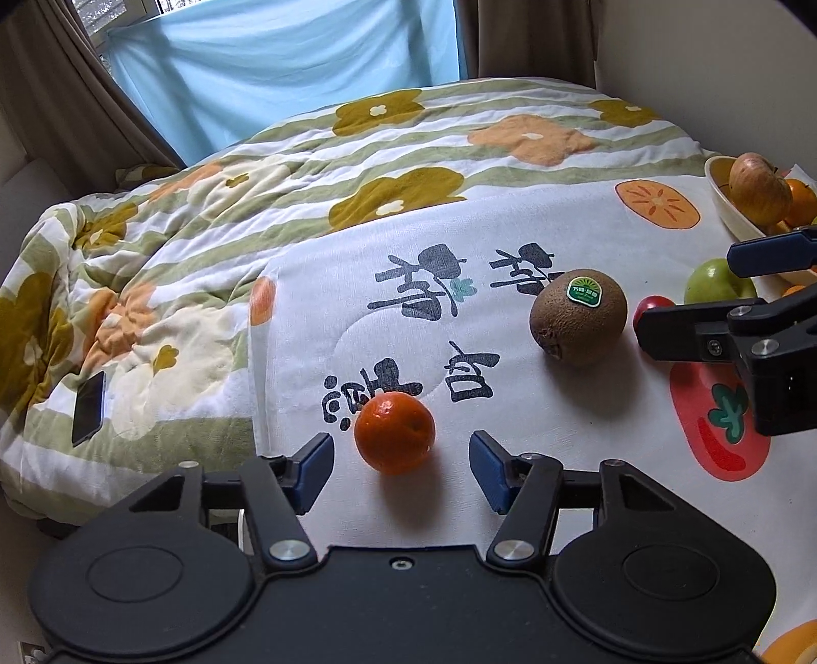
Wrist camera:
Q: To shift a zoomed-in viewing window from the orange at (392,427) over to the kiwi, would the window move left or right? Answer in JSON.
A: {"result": "right"}
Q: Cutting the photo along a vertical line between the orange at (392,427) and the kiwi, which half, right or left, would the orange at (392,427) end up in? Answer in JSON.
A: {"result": "left"}
